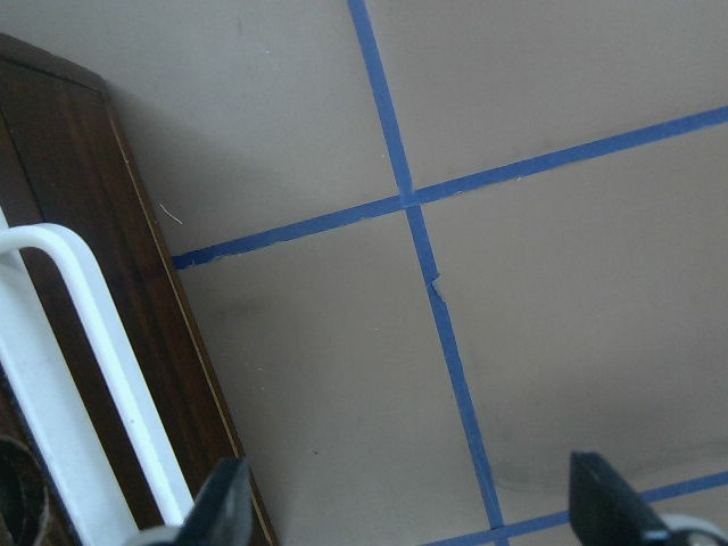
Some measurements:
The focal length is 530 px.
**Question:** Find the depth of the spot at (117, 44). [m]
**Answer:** That's 0.326m.

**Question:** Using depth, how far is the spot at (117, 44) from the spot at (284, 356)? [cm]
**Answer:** About 22.4cm apart.

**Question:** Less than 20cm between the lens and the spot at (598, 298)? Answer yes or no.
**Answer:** no

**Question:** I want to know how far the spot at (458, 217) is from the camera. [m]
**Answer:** I'd estimate 0.339m.

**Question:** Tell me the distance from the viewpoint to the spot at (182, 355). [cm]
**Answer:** 31.9cm.

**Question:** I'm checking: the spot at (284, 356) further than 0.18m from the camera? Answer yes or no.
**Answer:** yes

